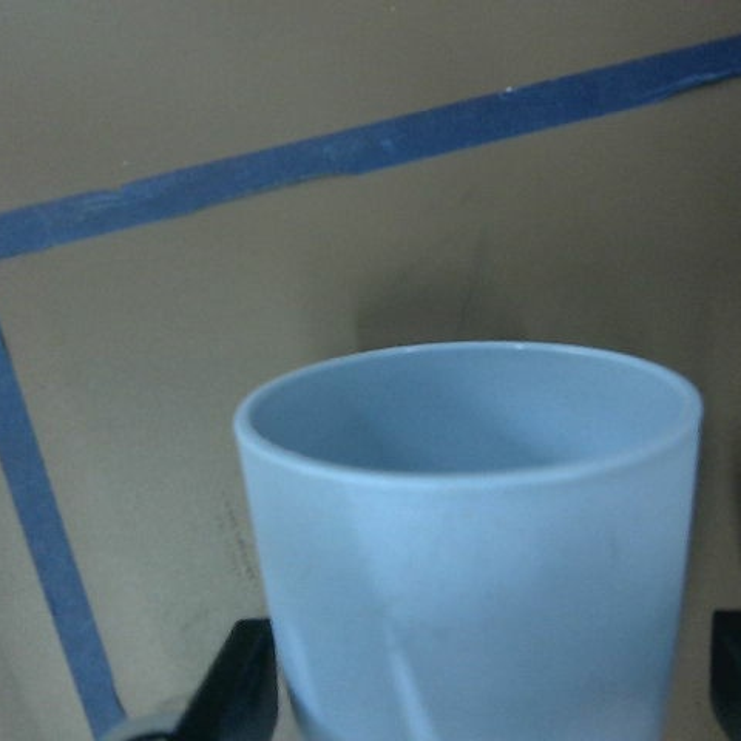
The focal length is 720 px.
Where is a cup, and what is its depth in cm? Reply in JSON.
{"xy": [471, 508], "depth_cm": 10.4}
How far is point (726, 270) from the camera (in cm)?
16.4
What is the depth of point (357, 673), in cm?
11.5
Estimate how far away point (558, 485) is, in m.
0.11
